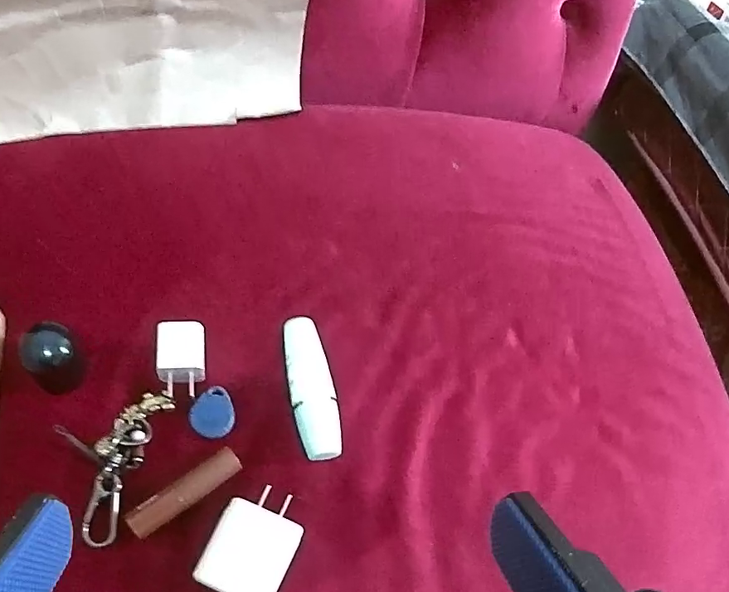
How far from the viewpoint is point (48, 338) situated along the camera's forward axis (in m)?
0.251

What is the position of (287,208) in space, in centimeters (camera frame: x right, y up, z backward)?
(-5.9, 6.9, -39.4)

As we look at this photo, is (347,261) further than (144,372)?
Yes

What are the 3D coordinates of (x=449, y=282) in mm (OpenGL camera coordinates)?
(66, 11, -388)

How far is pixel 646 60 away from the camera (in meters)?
0.668

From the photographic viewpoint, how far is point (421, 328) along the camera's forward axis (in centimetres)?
35.9

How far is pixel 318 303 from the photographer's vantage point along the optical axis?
0.351 m

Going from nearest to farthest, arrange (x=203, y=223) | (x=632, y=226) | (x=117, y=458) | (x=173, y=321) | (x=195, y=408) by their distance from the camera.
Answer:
(x=117, y=458), (x=195, y=408), (x=173, y=321), (x=203, y=223), (x=632, y=226)

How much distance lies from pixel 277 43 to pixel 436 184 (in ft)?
0.657

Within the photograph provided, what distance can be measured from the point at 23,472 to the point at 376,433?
0.219m

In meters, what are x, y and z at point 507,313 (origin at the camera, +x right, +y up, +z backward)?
(0.111, -0.012, -0.385)

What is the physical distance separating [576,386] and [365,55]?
14.33 inches

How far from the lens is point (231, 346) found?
31.8 centimetres

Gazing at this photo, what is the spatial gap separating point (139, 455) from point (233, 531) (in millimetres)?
75

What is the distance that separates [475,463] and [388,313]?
11.9 centimetres

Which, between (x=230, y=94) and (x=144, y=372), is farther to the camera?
(x=230, y=94)

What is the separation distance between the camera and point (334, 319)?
34.7 cm

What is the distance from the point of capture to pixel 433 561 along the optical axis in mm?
269

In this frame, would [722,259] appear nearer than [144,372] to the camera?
No

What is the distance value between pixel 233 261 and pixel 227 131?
153mm

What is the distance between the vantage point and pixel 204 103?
0.439m

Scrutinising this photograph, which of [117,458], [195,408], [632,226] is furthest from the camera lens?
[632,226]

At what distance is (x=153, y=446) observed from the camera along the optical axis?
270 mm
